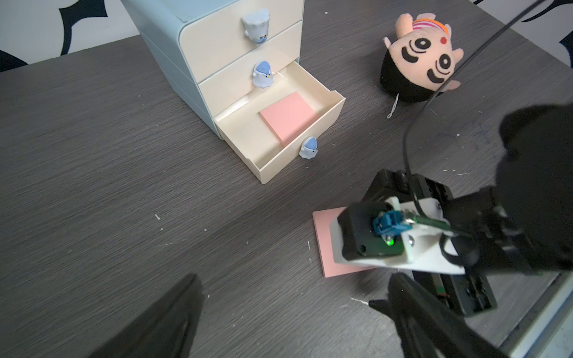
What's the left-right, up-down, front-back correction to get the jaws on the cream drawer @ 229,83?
left 7.6 centimeters, up 6.8 centimeters, forward 20.6 centimeters
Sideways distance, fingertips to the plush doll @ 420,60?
right 19.7 centimeters
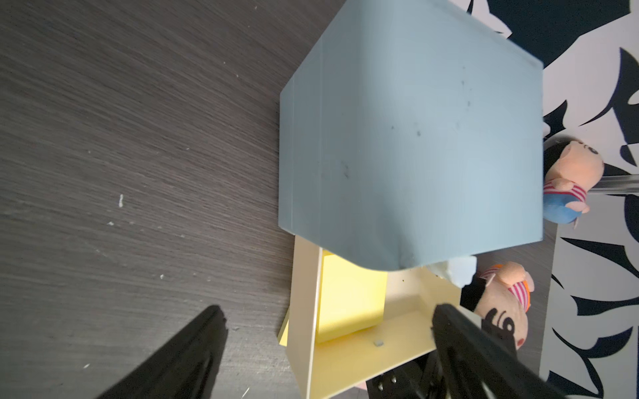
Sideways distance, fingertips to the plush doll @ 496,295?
right 23.5 centimeters
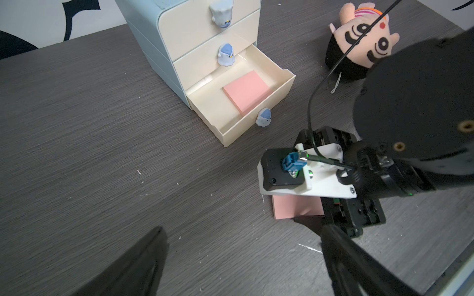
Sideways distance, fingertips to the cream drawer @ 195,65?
left 6.7 centimeters
